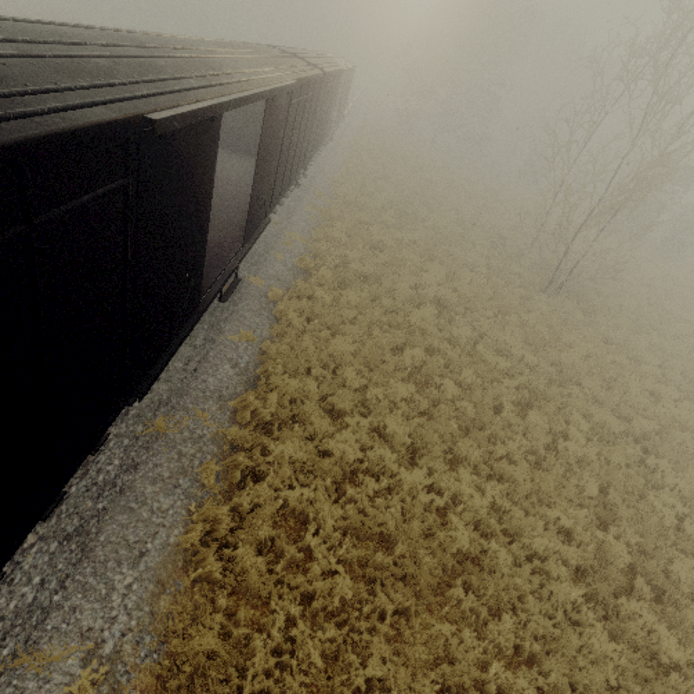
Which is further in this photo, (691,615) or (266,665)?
(691,615)

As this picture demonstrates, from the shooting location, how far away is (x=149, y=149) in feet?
14.2

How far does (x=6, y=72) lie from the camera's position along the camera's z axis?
327cm

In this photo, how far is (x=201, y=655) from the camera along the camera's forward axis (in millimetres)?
5238

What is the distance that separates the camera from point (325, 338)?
11.3 meters

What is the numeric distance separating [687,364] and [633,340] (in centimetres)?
194

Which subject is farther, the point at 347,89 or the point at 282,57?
the point at 347,89

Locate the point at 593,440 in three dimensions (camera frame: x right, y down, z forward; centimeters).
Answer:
(611, 226, 1110)

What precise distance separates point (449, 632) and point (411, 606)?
59cm

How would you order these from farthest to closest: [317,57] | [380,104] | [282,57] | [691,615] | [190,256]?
1. [380,104]
2. [317,57]
3. [282,57]
4. [691,615]
5. [190,256]

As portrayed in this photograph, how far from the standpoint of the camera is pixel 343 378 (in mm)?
9889

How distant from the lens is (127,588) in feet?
18.1

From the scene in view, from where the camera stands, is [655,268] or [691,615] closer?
[691,615]

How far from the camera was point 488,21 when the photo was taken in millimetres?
32794

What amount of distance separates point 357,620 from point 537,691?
2652 millimetres

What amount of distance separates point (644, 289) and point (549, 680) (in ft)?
65.6

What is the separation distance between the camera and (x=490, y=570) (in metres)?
7.44

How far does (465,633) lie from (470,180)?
31601mm

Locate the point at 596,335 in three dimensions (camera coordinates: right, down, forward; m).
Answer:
(8.24, -0.43, 14.50)

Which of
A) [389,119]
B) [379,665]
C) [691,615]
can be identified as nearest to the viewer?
[379,665]

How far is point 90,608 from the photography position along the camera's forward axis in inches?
207

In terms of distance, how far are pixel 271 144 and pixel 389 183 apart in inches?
649

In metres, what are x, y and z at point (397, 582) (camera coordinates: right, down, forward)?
(0.71, 3.27, 6.50)
